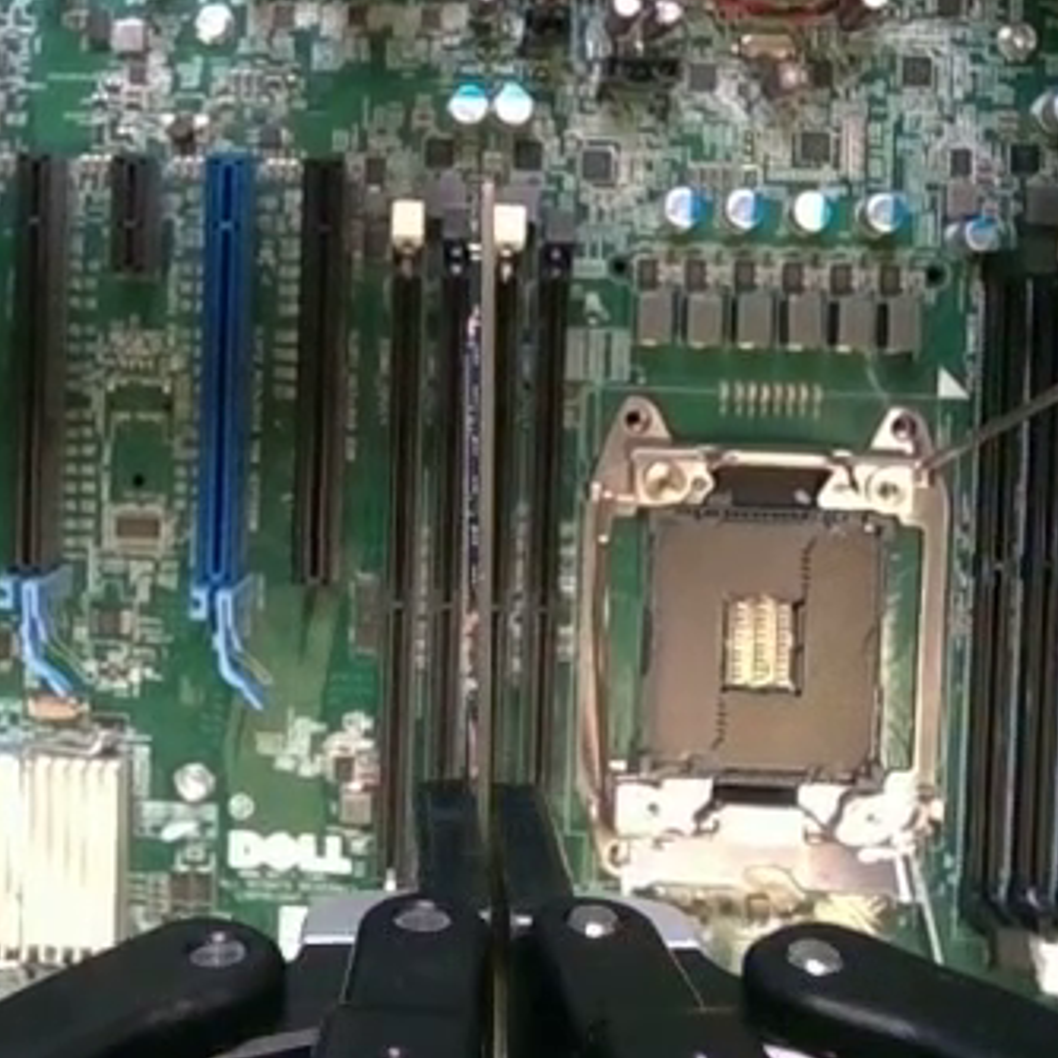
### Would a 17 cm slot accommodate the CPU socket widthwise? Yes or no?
Yes.

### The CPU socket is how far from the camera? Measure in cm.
26.7 cm.

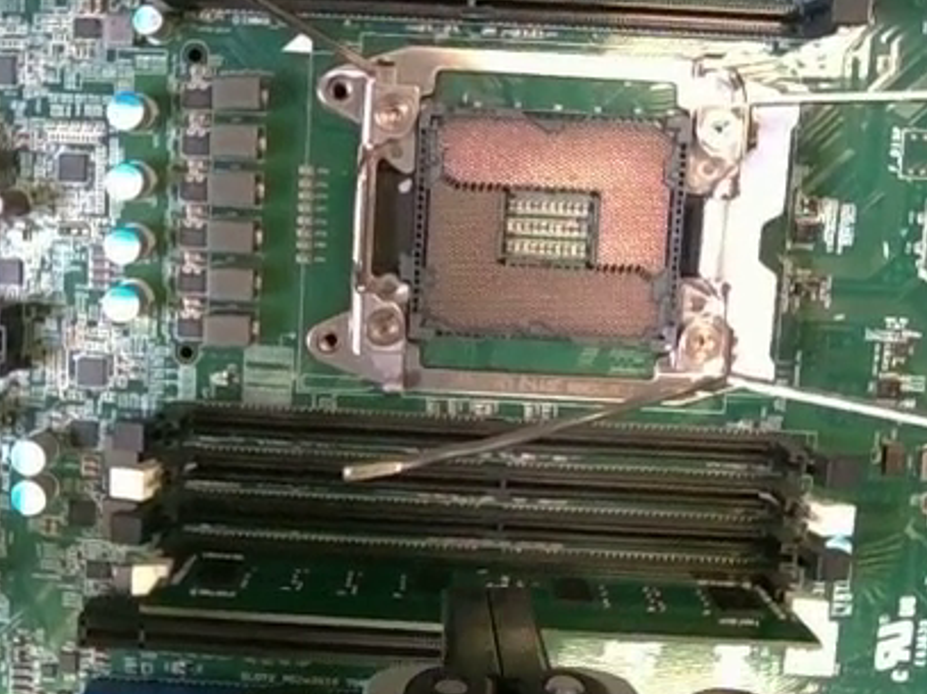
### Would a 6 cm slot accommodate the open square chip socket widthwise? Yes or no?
No.

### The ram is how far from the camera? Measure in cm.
19.7 cm.

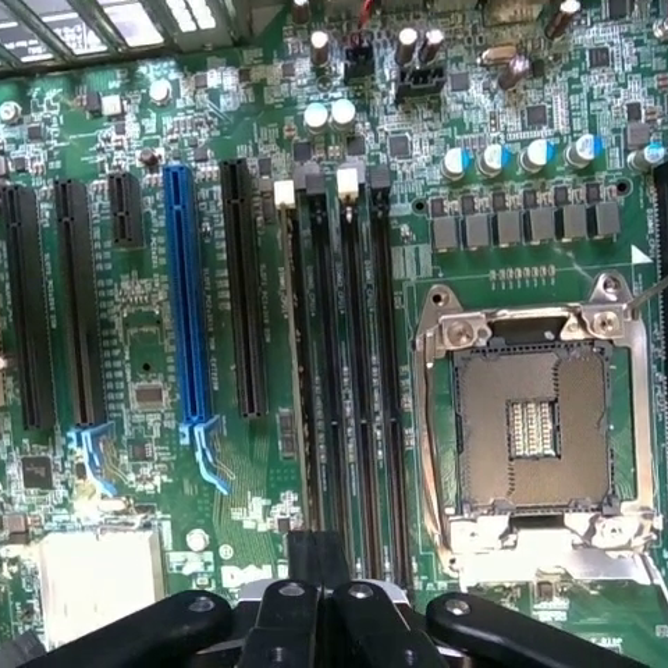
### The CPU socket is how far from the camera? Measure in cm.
18.8 cm.

